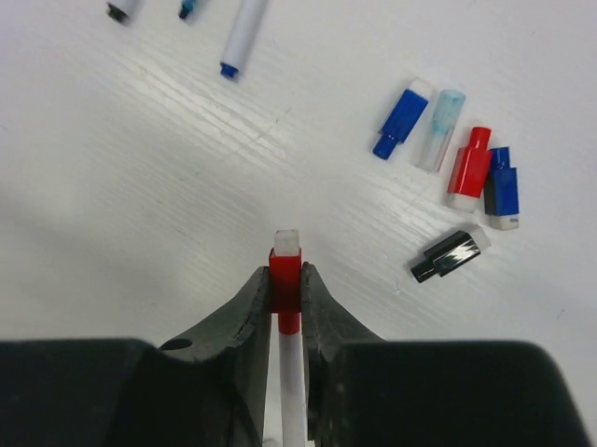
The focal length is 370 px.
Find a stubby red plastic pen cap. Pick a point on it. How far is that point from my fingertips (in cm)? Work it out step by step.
Where the fingertips would meet: at (287, 273), depth ≈ 14.9 cm
Stubby red plastic pen cap: at (473, 158), depth ≈ 17.6 cm
Ahead = object depth - fingertip depth = 17.6 - 14.9 = 2.7 cm
Right of the fingertips ≈ 8.8 cm
Down from the fingertips ≈ -5.1 cm
Straight-line distance = √(ahead² + right² + down²) = √(2.7² + 8.8² + (-5.1)²) = 10.5 cm
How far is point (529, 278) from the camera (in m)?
0.192
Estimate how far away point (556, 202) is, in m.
0.186
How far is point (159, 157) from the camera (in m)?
0.193
